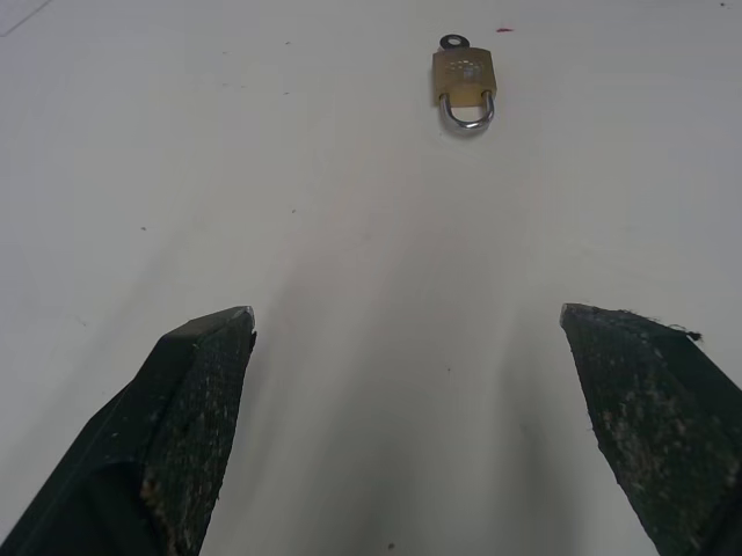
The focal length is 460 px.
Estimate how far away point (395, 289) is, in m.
0.148
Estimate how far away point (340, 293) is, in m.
0.148
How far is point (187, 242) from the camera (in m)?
0.160
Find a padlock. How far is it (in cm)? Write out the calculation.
Position in the image: (464, 79)
Edge pixels: (433, 82), (495, 82)
Size in the image = 495 - 433 = 62 px
Physical size ≈ 2.4 cm
Depth = focal length * physical size / size in the image = 460 * 2.4 / 62 = 17.8 cm
